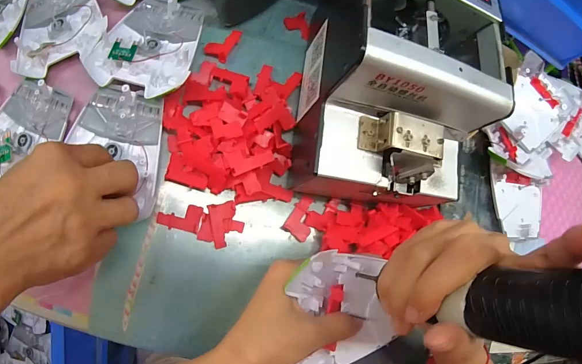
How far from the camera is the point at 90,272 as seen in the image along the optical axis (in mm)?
254

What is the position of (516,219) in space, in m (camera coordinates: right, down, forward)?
(0.261, 0.042, 0.351)

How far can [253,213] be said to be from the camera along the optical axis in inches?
11.90

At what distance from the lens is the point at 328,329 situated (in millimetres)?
206

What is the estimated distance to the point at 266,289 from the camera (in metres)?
0.226

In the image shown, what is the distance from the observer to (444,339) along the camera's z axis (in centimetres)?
12.3

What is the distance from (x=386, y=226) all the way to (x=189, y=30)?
0.817ft

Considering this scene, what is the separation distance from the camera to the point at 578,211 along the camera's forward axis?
16.62 inches

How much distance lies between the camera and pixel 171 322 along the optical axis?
26.9 centimetres

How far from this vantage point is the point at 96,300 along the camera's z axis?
25.4cm

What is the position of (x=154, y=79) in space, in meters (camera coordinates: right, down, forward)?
(-0.117, -0.087, 0.278)

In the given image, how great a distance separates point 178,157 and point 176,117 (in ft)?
0.109

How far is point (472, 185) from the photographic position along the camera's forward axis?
0.369 metres

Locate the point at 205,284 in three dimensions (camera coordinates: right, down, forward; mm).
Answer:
(-72, 84, 282)

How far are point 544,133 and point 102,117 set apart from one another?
47.4 cm
